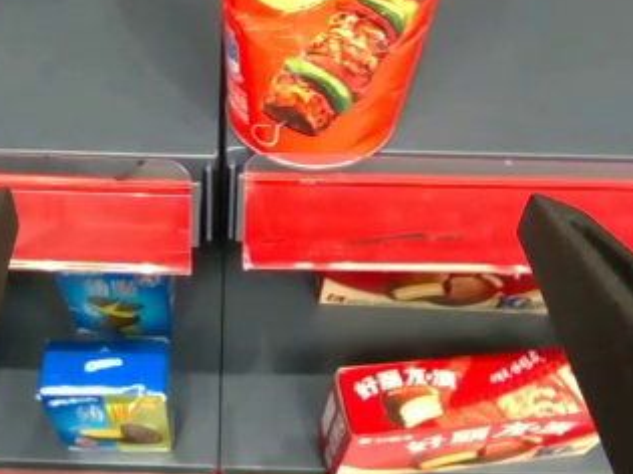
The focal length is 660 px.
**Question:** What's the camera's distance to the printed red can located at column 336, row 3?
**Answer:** 197 millimetres

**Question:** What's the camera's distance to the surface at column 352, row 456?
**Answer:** 518 millimetres

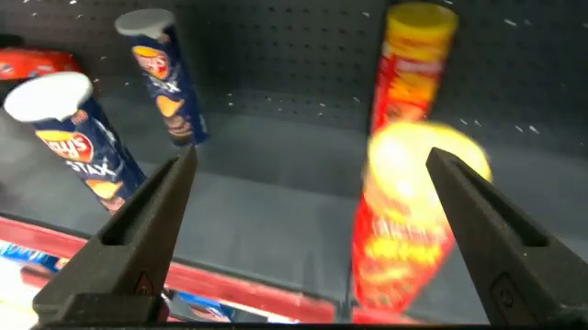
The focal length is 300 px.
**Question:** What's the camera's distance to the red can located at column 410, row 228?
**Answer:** 202 millimetres

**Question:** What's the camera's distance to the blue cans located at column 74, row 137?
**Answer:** 283 millimetres

